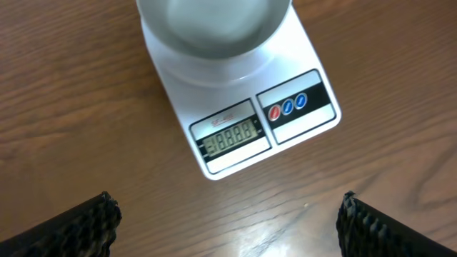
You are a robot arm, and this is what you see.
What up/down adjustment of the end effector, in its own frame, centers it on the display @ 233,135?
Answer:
3.5cm down
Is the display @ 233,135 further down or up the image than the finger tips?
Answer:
up
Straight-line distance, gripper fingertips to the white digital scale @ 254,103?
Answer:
14.9cm
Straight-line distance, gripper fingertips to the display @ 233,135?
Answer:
13.7cm
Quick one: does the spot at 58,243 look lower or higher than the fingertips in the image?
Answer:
lower
